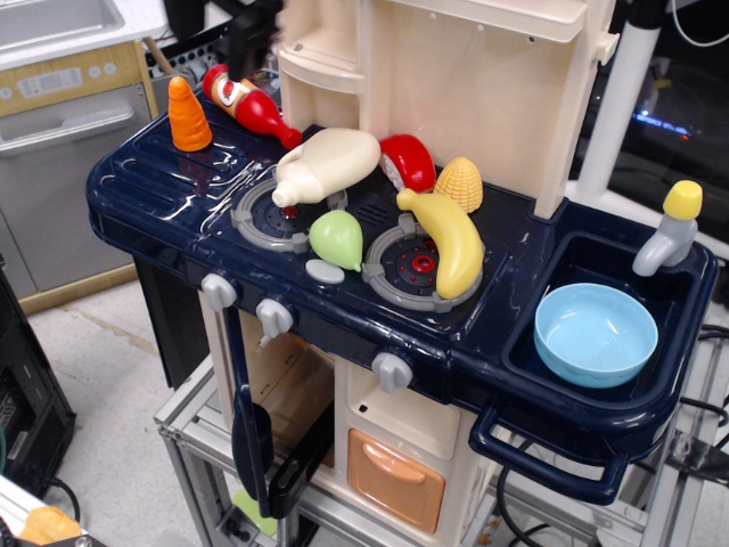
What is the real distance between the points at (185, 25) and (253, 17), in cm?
7.7
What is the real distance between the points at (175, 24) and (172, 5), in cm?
1.6
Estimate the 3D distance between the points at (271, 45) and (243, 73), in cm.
3.3
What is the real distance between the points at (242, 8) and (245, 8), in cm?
0.2
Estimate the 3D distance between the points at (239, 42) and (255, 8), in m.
0.02
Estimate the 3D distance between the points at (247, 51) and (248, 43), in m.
0.006
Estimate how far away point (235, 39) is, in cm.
42.1
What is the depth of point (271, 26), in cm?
41.2
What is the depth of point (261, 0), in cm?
39.8
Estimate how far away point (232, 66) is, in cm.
44.0
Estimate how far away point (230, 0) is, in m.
0.42
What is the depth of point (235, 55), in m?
0.43
